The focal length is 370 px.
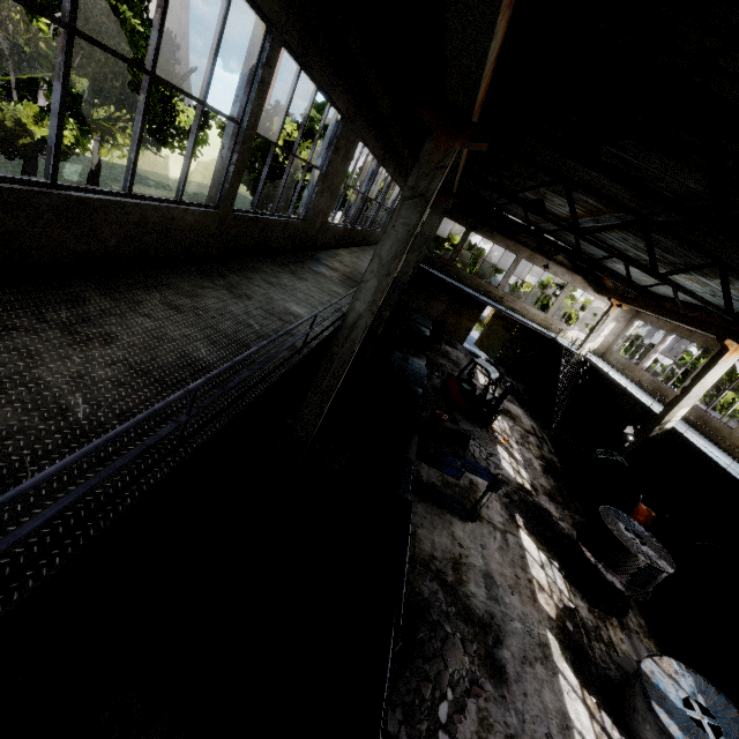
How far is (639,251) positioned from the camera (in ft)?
55.0

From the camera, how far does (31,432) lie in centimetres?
236

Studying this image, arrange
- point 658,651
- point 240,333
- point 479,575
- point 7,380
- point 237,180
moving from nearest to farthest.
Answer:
1. point 7,380
2. point 240,333
3. point 237,180
4. point 479,575
5. point 658,651

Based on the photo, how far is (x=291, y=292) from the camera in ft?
23.8

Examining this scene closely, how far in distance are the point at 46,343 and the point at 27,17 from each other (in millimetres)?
13152

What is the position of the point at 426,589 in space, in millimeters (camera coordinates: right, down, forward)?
(1210, 4658, 7824)

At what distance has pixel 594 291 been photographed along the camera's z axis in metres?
26.1

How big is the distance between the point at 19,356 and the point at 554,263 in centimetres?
2894

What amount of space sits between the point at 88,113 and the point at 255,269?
1088 centimetres

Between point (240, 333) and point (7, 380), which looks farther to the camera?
point (240, 333)

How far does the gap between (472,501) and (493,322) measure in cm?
2149

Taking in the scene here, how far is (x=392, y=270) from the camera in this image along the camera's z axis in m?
6.38

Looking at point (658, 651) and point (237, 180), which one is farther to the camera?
point (658, 651)

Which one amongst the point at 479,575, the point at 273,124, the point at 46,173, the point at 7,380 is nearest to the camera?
the point at 7,380

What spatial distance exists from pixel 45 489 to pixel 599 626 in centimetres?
1194

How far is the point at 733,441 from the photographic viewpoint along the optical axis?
50.0 feet

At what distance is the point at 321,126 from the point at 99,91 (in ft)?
34.1

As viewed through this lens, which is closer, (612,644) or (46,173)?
(46,173)

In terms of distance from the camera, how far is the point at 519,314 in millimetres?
27547

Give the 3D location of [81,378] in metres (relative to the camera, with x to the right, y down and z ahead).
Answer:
(-2.29, 0.07, 2.94)

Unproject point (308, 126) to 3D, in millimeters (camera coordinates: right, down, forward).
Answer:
(-4986, -19991, 30391)

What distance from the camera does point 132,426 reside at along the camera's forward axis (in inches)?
75.0

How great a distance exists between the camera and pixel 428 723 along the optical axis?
5.66m
